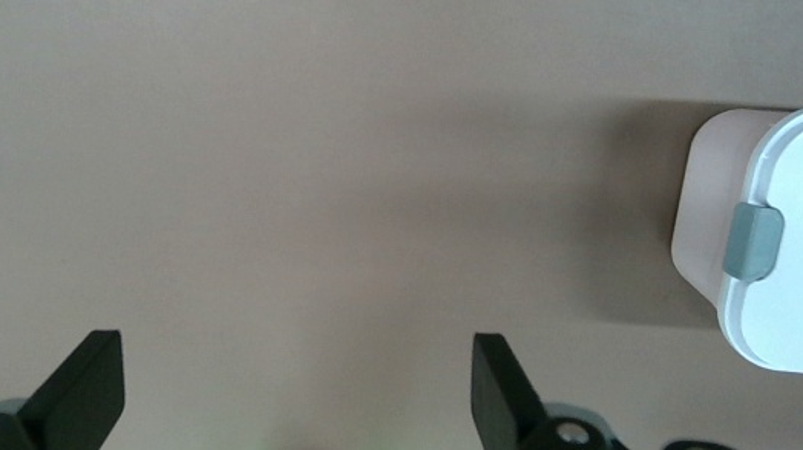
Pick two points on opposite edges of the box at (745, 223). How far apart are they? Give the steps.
True span ~ 22.8 cm
Opposite edges: (745, 110), (745, 357)
Apparent span = 357 - 110 = 247 px
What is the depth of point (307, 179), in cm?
64.8
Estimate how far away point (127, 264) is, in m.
0.670
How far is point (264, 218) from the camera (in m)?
0.657
